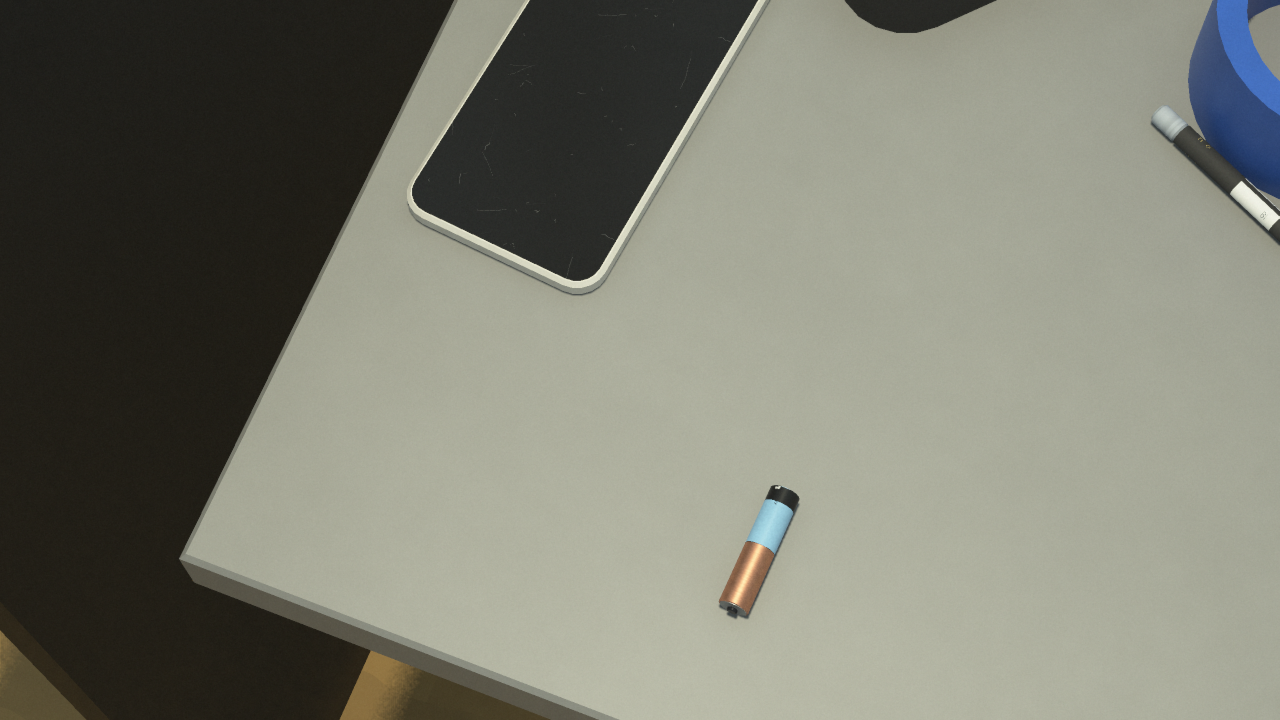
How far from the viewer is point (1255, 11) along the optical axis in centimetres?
83.3

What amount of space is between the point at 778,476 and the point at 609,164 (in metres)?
0.128

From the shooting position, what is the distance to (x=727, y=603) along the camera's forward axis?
744 millimetres

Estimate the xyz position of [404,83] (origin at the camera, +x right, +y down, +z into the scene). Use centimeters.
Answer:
(-12.2, -14.3, 118.6)

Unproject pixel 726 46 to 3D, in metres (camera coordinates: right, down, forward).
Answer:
(0.031, -0.113, 0.826)

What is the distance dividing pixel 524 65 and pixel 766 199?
0.100m

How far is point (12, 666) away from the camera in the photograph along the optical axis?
154.5cm

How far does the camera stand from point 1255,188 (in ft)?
2.627

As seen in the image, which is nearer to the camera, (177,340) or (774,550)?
(774,550)

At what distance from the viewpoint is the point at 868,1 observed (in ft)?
2.710

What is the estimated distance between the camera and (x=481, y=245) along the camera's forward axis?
2.617ft

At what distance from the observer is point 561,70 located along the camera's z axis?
32.40 inches

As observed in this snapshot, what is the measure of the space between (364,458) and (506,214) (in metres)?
0.100

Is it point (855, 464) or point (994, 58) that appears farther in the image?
point (994, 58)

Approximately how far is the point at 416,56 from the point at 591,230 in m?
0.420

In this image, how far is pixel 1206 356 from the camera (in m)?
0.784

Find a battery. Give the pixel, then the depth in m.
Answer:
[759,550], 0.748 m

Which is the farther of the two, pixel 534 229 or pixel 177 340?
pixel 177 340
